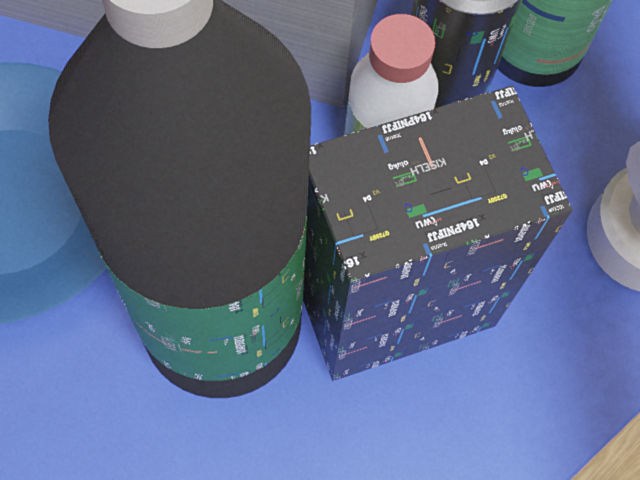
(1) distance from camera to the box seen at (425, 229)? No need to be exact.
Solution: about 40 centimetres
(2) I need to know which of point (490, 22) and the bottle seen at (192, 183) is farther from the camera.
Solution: point (490, 22)
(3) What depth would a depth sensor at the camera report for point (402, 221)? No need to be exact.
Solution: about 40 centimetres
